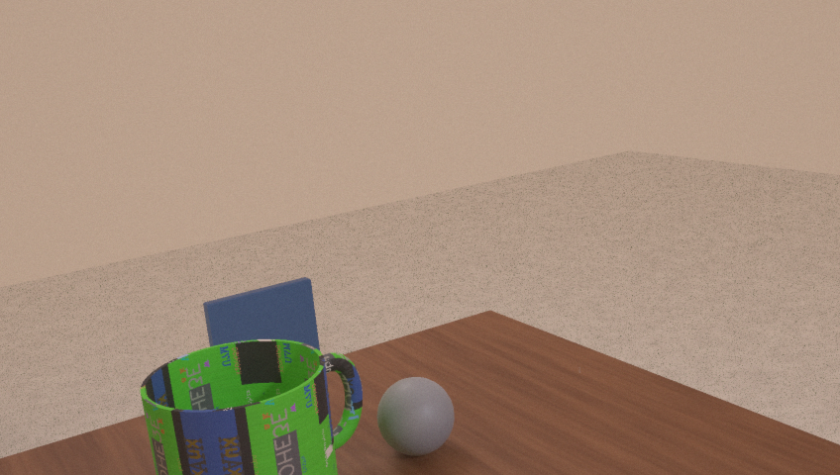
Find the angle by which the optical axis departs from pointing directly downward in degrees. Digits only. 76
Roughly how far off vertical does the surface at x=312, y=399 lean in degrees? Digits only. 1
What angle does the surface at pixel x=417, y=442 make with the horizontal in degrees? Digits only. 72
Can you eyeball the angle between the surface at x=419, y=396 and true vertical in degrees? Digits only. 53
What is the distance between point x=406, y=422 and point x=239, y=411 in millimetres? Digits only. 110
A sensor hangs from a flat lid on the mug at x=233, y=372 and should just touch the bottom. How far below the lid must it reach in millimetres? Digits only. 71
